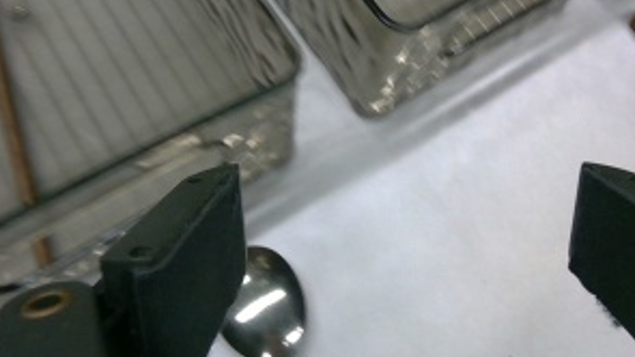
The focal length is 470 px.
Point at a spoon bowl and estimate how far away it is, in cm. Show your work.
Location: (265, 312)
Endpoints: (227, 340), (304, 328)
Apparent size = sqrt((304 - 227)^2 + (340 - 328)^2) = 78 px
Real size: about 3.1 cm
Distance = focal length * real size / apparent size = 470 * 3.1 / 78 = 18.7 cm
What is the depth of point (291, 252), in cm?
20.5
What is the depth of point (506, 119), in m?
0.25
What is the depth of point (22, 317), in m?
0.06
